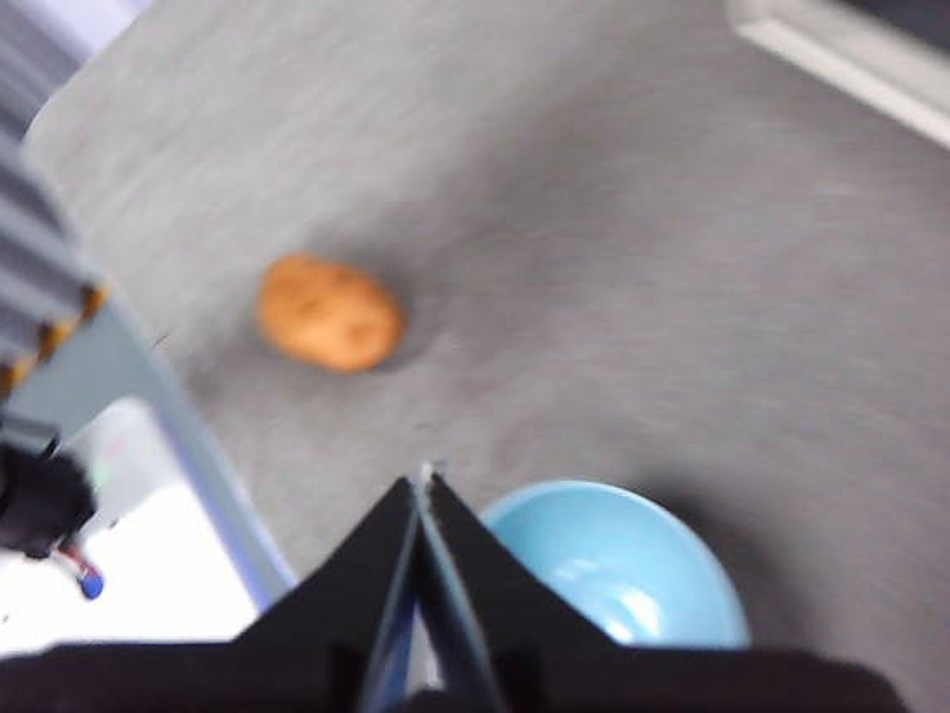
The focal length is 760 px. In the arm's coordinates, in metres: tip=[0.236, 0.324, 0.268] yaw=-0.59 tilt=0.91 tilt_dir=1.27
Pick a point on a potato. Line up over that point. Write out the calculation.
Potato: at (327, 310)
Where the gripper would land: (613, 653)
Error right in the image ≈ -0.130 m
Error up in the image ≈ 0.175 m
Image right, in the arm's axes = (cos(yaw), sin(yaw)) = (cos(-0.59), sin(-0.59)) = (0.831, -0.556)
Image up, in the arm's axes = (-sin(yaw), cos(yaw)) = (0.556, 0.831)
Move = error right × image right + error up × image up = -0.130 × (0.831, -0.556) + 0.175 × (0.556, 0.831) = (-0.011, 0.218) m
New position = tip + move = (0.236, 0.324) + (-0.011, 0.218) = (0.225, 0.542) m
Distance to move = √((-0.011)² + 0.218²) = 0.218 m
Lined up before the move (within 0.02 m)? 0.218 ≥ 0.02, so no
